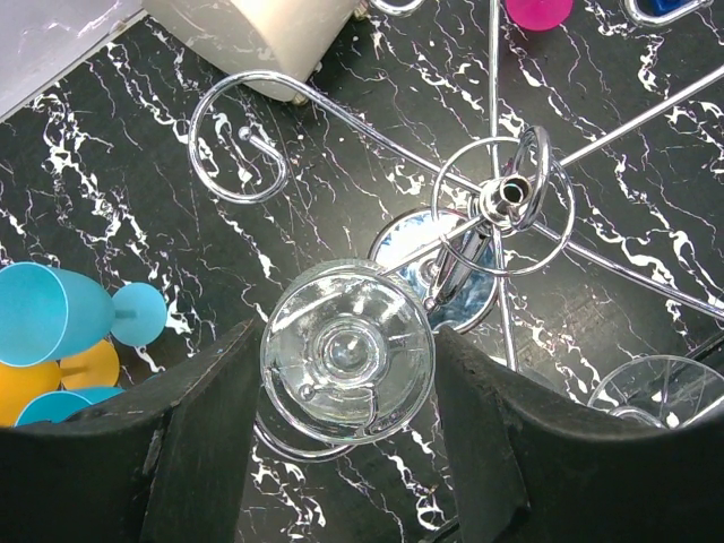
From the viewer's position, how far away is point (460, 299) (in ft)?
1.533

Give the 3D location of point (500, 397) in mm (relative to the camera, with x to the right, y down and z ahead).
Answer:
(28, 23, 84)

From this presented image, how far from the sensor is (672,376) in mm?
453

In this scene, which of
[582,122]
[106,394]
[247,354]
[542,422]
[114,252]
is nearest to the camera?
[542,422]

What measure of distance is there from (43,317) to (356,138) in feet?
1.217

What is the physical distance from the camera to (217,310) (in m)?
0.511

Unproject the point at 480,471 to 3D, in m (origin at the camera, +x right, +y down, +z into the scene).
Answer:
(0.025, 0.039, 0.087)

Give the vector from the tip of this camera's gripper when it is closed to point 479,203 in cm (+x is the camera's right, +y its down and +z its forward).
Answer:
(4.9, -4.6, 1.9)

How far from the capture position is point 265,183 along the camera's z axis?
1.703 ft

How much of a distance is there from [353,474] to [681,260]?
0.421m

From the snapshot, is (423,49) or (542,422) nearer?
(542,422)

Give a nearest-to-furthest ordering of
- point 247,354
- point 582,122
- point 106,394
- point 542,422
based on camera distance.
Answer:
point 542,422
point 247,354
point 106,394
point 582,122

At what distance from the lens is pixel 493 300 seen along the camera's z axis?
46.6 cm

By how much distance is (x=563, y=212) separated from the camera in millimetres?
483

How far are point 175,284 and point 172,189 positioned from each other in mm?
115

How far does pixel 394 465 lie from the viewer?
0.478 metres

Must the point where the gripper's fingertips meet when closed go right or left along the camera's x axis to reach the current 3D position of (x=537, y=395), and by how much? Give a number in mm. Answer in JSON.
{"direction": "right", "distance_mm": 38}

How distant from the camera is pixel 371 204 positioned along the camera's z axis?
0.505m

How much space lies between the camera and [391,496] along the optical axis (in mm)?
475

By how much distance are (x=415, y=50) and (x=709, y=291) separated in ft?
1.367

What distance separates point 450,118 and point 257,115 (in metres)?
0.227

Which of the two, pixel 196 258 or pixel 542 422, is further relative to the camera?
pixel 196 258

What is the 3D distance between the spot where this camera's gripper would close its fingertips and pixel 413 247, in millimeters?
334

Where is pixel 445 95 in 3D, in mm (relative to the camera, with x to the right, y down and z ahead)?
(105, -206, 508)

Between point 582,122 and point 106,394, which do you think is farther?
point 582,122

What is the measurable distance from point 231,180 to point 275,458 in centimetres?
32.3

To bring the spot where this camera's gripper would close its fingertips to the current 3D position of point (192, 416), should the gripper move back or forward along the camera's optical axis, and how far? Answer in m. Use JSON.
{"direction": "back", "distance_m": 0.070}
